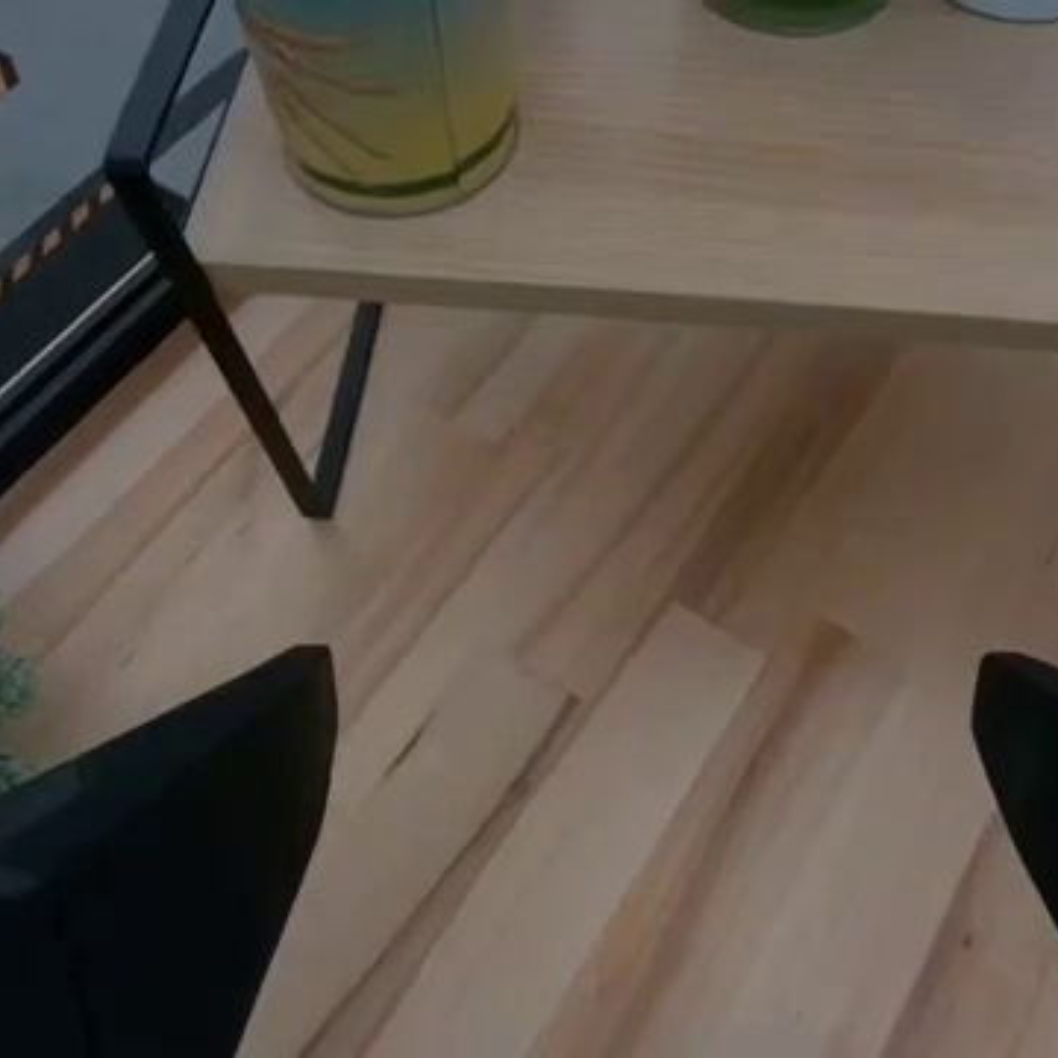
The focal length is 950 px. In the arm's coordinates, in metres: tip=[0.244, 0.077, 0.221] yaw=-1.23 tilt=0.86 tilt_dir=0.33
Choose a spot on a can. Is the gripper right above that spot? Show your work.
Can: at (386, 72)
Going straight down, the gripper lands at: (620, 940)
Gap right in the image: about -0.057 m
Gap up in the image: about 0.162 m
Image right, in the arm's axes = (cos(yaw), sin(yaw)) = (cos(-1.23), sin(-1.23)) = (0.334, -0.942)
Image up, in the arm's axes = (-sin(yaw), cos(yaw)) = (0.942, 0.334)
Move = gap right * image right + gap up * image up = -0.057 * (0.334, -0.942) + 0.162 * (0.942, 0.334) = (0.134, 0.108) m
Target = tip + move = (0.244, 0.077) + (0.134, 0.108) = (0.378, 0.185) m
Length of the move = sqrt(0.134^2 + 0.108^2) = 0.172 m
Lined up (within 0.02 m)? 0.172 >= 0.02, so no
